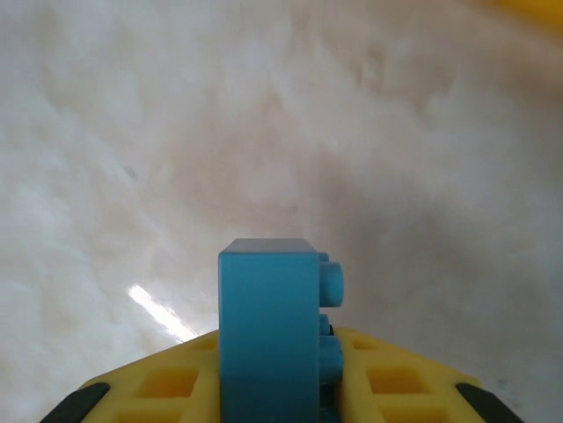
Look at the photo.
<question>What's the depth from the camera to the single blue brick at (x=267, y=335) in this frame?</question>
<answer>About 6.7 cm</answer>
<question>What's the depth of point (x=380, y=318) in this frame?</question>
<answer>About 13.9 cm</answer>
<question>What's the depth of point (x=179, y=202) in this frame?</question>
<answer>About 15.5 cm</answer>
